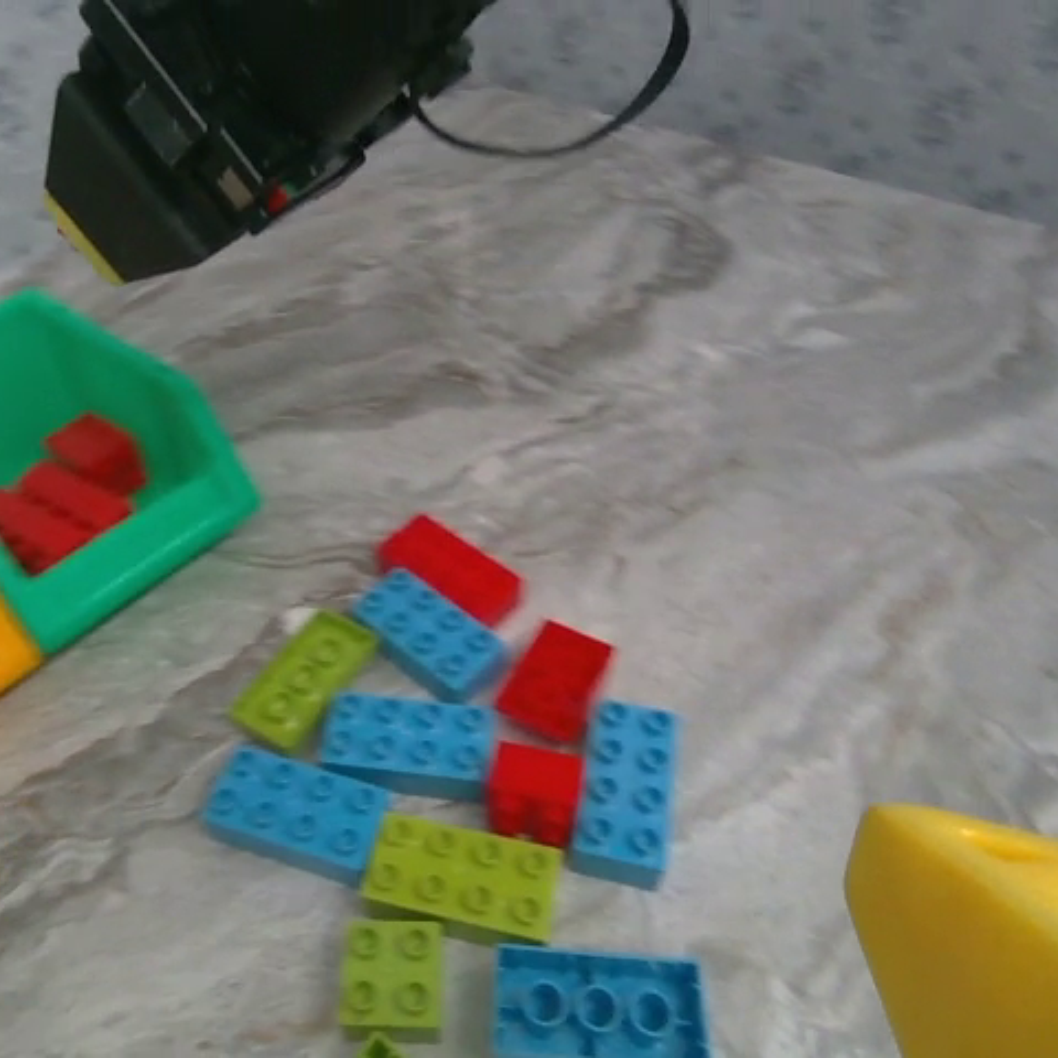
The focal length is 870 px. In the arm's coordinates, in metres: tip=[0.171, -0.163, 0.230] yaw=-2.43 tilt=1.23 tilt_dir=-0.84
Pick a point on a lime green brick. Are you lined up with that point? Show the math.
Lime green brick: pixel (389, 990)
Spot straight below the gripper: below the image
Error right in the image ≈ -0.020 m
Error up in the image ≈ 0.046 m
Image right, in the arm's axes = (cos(yaw), sin(yaw)) = (cos(-2.43), sin(-2.43)) = (-0.757, -0.653)
Image up, in the arm's axes = (-sin(yaw), cos(yaw)) = (0.653, -0.757)
Move = error right × image right + error up × image up = -0.020 × (-0.757, -0.653) + 0.046 × (0.653, -0.757) = (0.045, -0.022) m
Goal = tip + move = (0.171, -0.163) + (0.045, -0.022) = (0.216, -0.185) m
Distance to move = √(0.045² + (-0.022)²) = 0.050 m
Lined up (within 0.02 m)? 0.050 ≥ 0.02, so no
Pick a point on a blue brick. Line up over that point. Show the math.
Blue brick: pixel (296, 814)
Spot straight below the gripper: below the image
Error right in the image ≈ -0.054 m
Error up in the image ≈ 0.106 m
Image right, in the arm's axes = (cos(yaw), sin(yaw)) = (cos(-2.43), sin(-2.43)) = (-0.757, -0.653)
Image up, in the arm's axes = (-sin(yaw), cos(yaw)) = (0.653, -0.757)
Move = error right × image right + error up × image up = -0.054 × (-0.757, -0.653) + 0.106 × (0.653, -0.757) = (0.110, -0.045) m
Goal = tip + move = (0.171, -0.163) + (0.110, -0.045) = (0.281, -0.208) m
Distance to move = √(0.110² + (-0.045)²) = 0.119 m
Lined up already (within 0.02 m)? 0.119 ≥ 0.02, so no
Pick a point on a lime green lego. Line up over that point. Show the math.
Lime green lego: pixel (483, 882)
Spot straight below the gripper: below the image
Error right in the image ≈ 0.012 m
Error up in the image ≈ 0.080 m
Image right, in the arm's axes = (cos(yaw), sin(yaw)) = (cos(-2.43), sin(-2.43)) = (-0.757, -0.653)
Image up, in the arm's axes = (-sin(yaw), cos(yaw)) = (0.653, -0.757)
Move = error right × image right + error up × image up = 0.012 × (-0.757, -0.653) + 0.080 × (0.653, -0.757) = (0.043, -0.068) m
Goal = tip + move = (0.171, -0.163) + (0.043, -0.068) = (0.214, -0.231) m
Distance to move = √(0.043² + (-0.068)²) = 0.080 m
Lined up already (within 0.02 m)? 0.080 ≥ 0.02, so no
